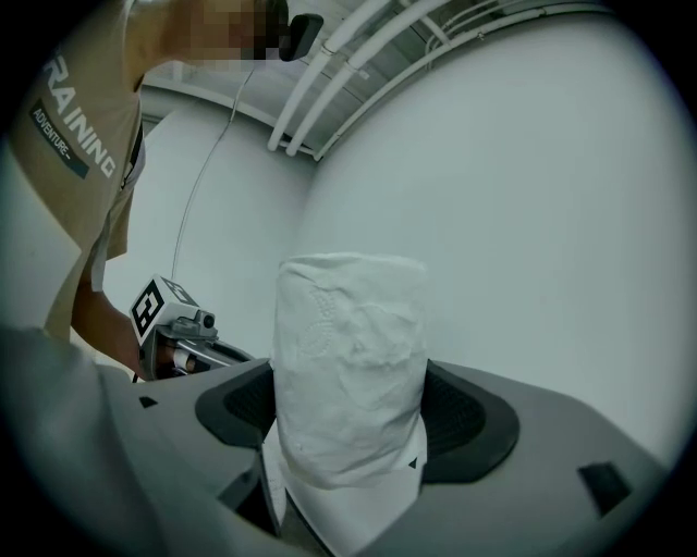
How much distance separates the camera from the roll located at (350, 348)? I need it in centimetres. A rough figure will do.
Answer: The depth is 7 centimetres.
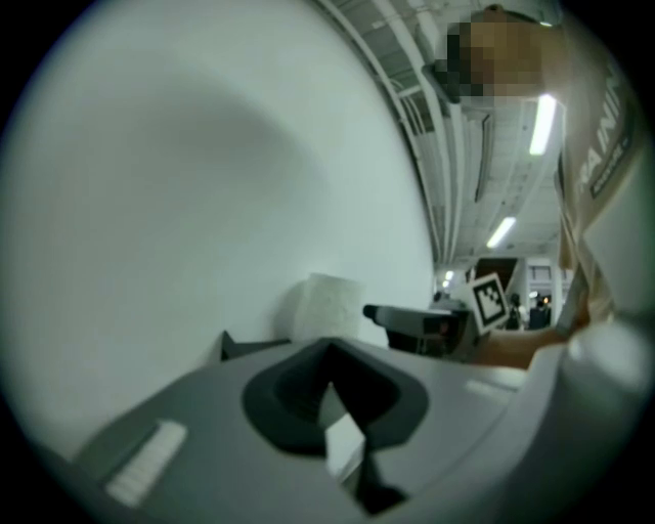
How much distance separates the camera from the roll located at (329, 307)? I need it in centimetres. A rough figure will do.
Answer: The depth is 18 centimetres.
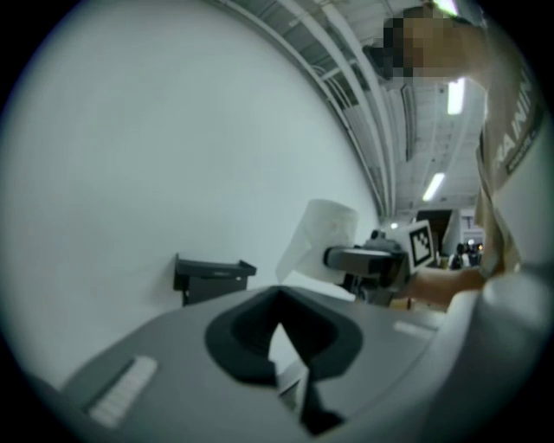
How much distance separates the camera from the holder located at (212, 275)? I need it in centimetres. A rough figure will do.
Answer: The depth is 23 centimetres.
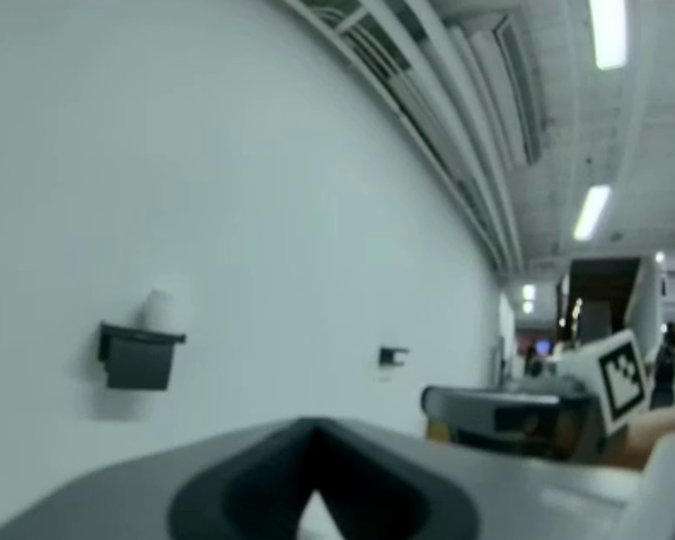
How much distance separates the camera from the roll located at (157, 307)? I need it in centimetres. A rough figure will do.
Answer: The depth is 46 centimetres.
